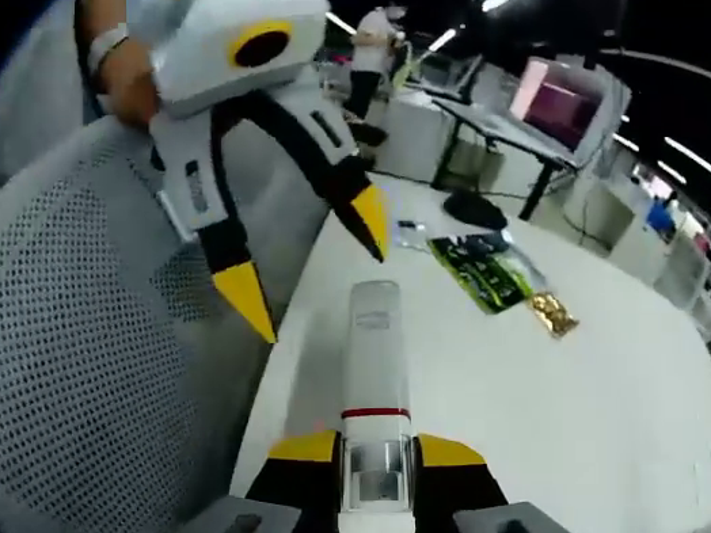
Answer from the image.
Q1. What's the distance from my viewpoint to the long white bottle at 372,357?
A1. Roughly 12.3 cm.

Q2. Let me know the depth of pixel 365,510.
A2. Roughly 7.2 cm.

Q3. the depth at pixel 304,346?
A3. Roughly 18.7 cm.

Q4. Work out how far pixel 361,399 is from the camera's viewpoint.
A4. Roughly 10.7 cm.

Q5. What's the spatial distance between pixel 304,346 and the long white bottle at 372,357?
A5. Roughly 7.8 cm.

